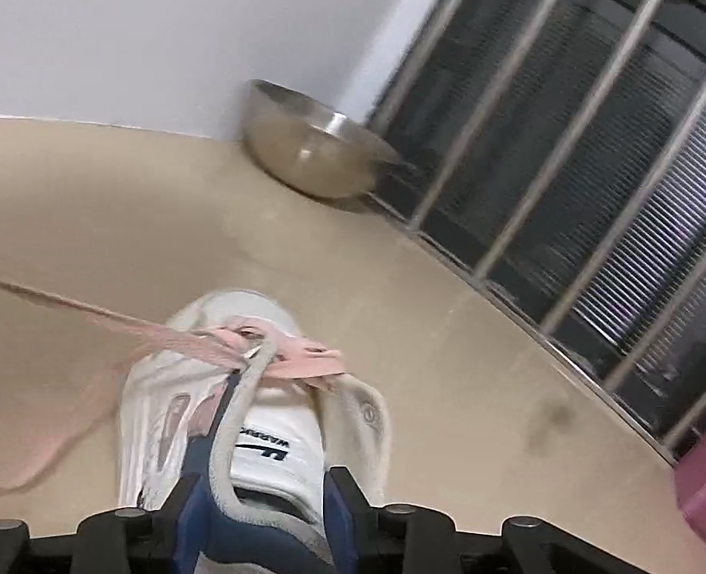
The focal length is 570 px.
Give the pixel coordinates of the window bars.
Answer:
[684,130]

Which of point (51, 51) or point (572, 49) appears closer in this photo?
point (51, 51)

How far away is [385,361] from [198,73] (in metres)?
0.451

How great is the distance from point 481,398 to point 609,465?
8.19 inches

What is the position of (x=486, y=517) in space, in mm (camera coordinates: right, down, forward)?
(98, 157, 373)

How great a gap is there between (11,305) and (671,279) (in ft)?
2.749

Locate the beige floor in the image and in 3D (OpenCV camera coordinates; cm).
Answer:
[7, 231], at (-23.0, -4.3, 33.7)

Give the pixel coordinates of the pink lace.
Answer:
(64, 302)

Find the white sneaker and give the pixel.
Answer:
(268, 415)

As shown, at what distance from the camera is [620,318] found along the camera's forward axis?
81.4 centimetres

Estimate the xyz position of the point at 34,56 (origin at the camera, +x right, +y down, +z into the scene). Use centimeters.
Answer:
(-30.6, -24.2, 48.0)

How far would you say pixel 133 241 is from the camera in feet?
1.384

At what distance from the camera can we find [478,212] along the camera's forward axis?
880 millimetres

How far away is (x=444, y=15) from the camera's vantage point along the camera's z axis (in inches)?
33.15

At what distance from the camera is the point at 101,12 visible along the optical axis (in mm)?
514

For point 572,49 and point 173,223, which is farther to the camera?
point 572,49

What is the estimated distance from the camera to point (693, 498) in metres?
0.618

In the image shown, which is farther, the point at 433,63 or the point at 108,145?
the point at 433,63

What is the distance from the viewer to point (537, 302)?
0.856m

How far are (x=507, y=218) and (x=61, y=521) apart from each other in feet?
2.553

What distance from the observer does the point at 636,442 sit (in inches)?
28.73
